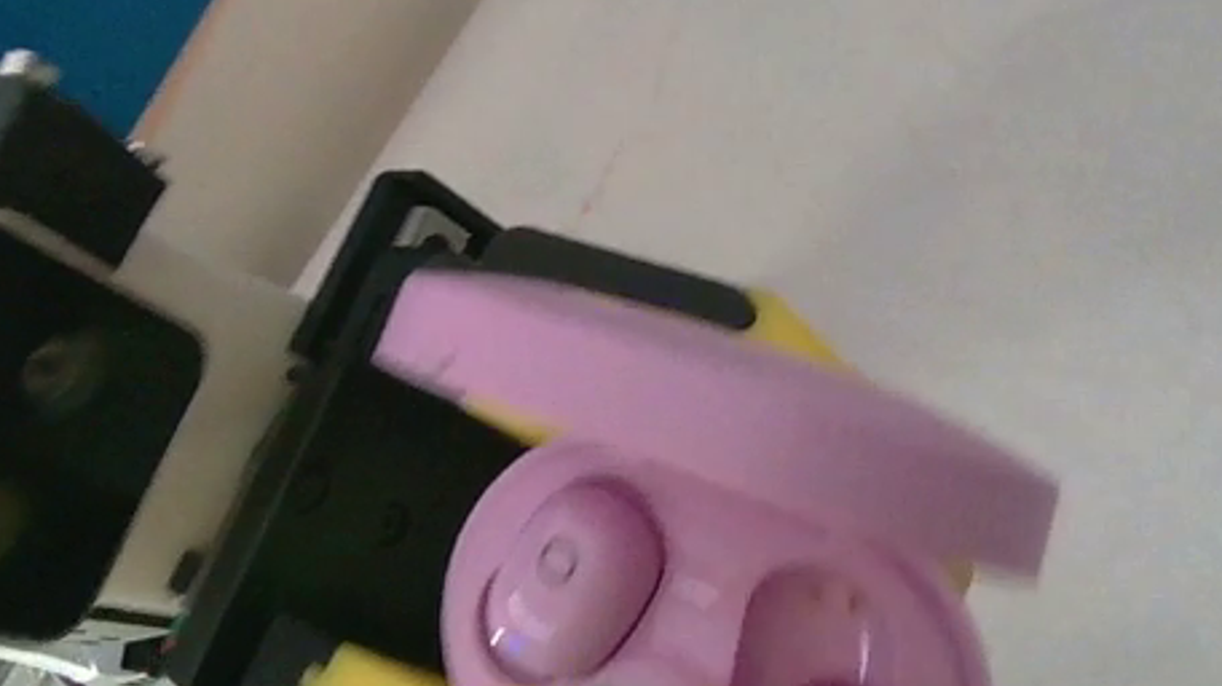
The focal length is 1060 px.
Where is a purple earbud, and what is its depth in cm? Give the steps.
Pixel: (580, 574)
Opposite edges: (513, 674), (632, 496)
Apparent span = √((632 − 513)² + (674 − 496)²) = 214 px
True span ≈ 2.3 cm
Distance from the camera = focal length × true span ÷ apparent span = 1060 × 2.3 ÷ 214 = 11.4 cm
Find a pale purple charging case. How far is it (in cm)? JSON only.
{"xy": [824, 550], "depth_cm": 10.0}
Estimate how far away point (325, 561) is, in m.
0.147
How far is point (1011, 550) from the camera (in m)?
0.074
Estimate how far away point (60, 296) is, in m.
0.109
